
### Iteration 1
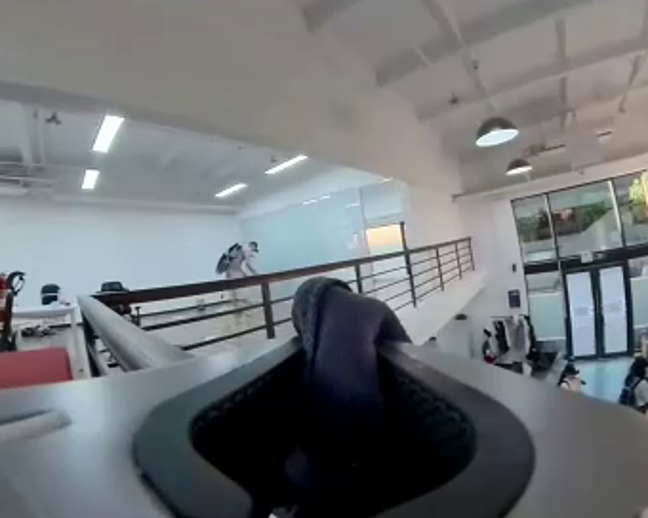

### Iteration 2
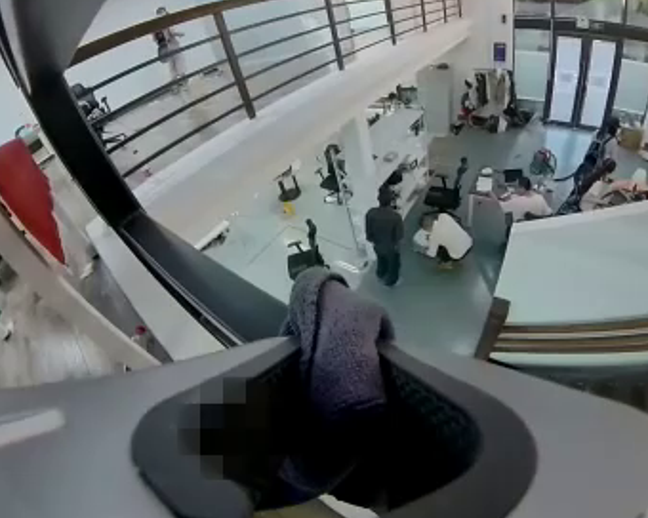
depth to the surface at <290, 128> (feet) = 6.5
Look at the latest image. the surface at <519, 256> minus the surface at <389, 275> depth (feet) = -7.3
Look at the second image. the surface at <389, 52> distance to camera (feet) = 9.3
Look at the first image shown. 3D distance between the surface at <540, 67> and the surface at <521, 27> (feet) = 4.4
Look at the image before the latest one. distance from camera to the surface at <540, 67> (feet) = 10.2
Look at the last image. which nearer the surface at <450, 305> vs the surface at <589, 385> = surface at <589, 385>
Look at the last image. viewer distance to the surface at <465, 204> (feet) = 14.3
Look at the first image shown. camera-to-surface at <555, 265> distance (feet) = 18.6
